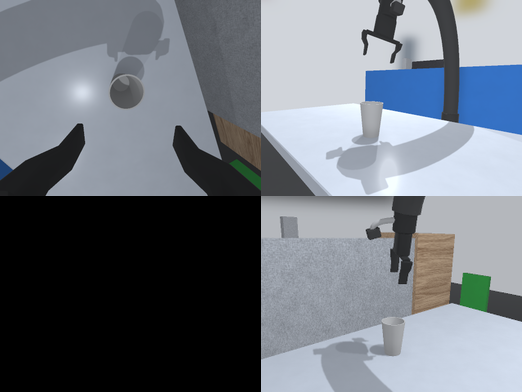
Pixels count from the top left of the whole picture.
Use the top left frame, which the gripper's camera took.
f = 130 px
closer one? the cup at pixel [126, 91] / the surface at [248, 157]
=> cup at pixel [126, 91]
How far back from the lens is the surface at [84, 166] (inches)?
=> 16.1
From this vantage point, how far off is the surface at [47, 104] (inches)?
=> 13.2
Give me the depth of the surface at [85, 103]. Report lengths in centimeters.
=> 35.3
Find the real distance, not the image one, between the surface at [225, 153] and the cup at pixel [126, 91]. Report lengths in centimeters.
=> 194.5
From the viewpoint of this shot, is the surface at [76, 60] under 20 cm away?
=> Nope
